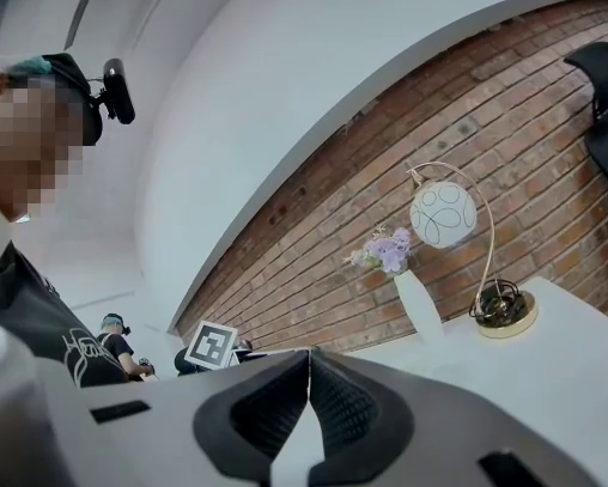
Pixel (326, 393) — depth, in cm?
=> 7.7
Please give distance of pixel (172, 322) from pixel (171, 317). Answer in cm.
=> 19.4
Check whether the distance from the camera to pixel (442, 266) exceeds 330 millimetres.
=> yes
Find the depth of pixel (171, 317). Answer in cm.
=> 153.7
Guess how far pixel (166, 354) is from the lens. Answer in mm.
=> 1766
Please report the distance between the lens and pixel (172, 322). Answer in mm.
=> 1655
